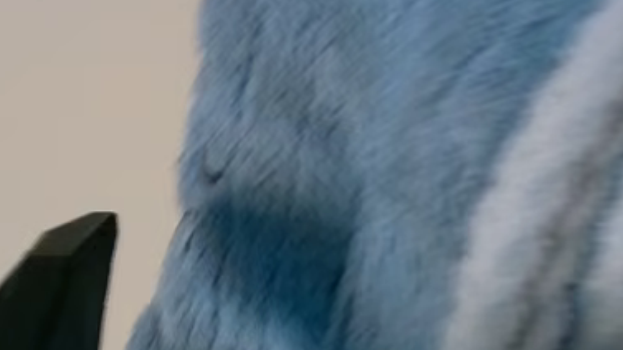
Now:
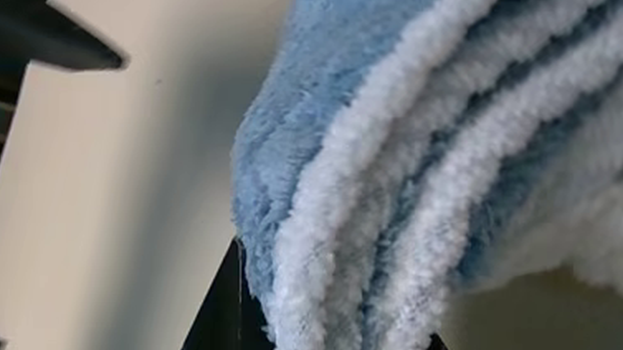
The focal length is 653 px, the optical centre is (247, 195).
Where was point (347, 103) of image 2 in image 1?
moved
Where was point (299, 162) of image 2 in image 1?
moved
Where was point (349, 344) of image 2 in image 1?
moved
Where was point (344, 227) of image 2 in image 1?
moved
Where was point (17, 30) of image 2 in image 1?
out of view
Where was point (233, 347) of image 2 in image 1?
on the gripper
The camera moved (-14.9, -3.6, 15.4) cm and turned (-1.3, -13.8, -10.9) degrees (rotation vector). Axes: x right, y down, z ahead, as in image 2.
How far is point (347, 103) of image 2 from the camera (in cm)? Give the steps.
Same point in image 1: it moved, so can't triangulate
Depth: about 7.5 cm
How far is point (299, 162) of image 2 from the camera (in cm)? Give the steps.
Same point in image 1: it moved, so can't triangulate
Depth: about 7.6 cm
